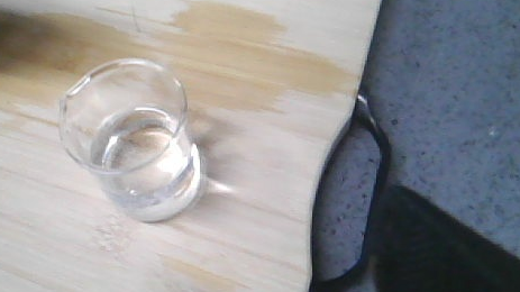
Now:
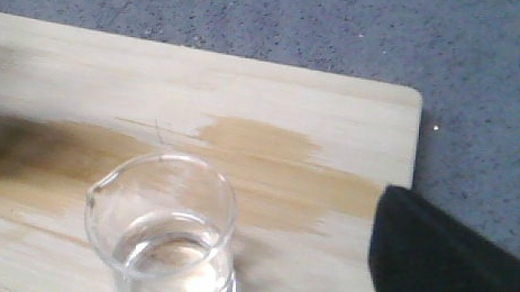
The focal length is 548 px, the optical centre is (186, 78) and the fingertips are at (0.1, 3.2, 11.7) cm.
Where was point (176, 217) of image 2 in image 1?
[143, 111]
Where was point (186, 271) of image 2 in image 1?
[156, 156]
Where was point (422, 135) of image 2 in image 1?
[386, 7]
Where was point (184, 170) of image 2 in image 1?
[144, 73]
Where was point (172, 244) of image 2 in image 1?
[145, 129]
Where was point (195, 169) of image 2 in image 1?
[153, 72]
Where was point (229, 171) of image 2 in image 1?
[200, 56]
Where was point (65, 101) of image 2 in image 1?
out of view
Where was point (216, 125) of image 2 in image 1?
[189, 10]
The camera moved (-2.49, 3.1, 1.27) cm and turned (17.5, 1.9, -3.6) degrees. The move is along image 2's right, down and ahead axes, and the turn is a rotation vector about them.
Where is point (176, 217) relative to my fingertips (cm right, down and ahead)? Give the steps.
Match in image 1: (143, 111)
Lens distortion: small
Corrected for the turn = (143, 111) rotated by (-17.5, -1.9, 3.6) degrees = (113, 284)
Parallax in y = 284 - 217 = 67 px
Pixels from centre = 284 - 78 = 206 px
Depth = (focal length * move down - pixels from centre * move ahead) / parallax = (548 * 3.1 - 206 * 1.27) / 67 = (1698.8 - 261.62) / 67 = 1437.18 / 67 = 21.5 cm
Right of the camera = (x - centre x) * depth / focal length = (176 - 186) * 21.5 / 548 = -0.4 cm
Down from the camera = (y - centre y) * depth / focal length = (217 - 78) * 21.5 / 548 = 5.5 cm
From the fingertips = (right, down, depth) - fingertips = (-0.4, 5.5, 21.5) - (0.1, 3.2, 11.7) = (-0.5, 2.3, 9.8) cm
If I closed now, would that point be between the fingertips? no
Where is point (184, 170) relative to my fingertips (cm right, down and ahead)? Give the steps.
Match in image 1: (144, 73)
Lens distortion: small
Corrected for the turn = (144, 73) rotated by (-17.5, -1.9, 3.6) degrees = (118, 242)
Parallax in y = 242 - 170 = 72 px
Pixels from centre = 242 - 78 = 164 px
Depth = (focal length * move down - pixels from centre * move ahead) / parallax = (548 * 3.1 - 164 * 1.27) / 72 = (1698.8 - 208.28) / 72 = 1490.52 / 72 = 20.7 cm
Right of the camera = (x - centre x) * depth / focal length = (184 - 186) * 20.7 / 548 = -0.1 cm
Down from the camera = (y - centre y) * depth / focal length = (170 - 78) * 20.7 / 548 = 3.5 cm
From the fingertips = (right, down, depth) - fingertips = (-0.1, 3.5, 20.7) - (0.1, 3.2, 11.7) = (-0.2, 0.3, 9.0) cm
If I closed now, would that point be between the fingertips? no
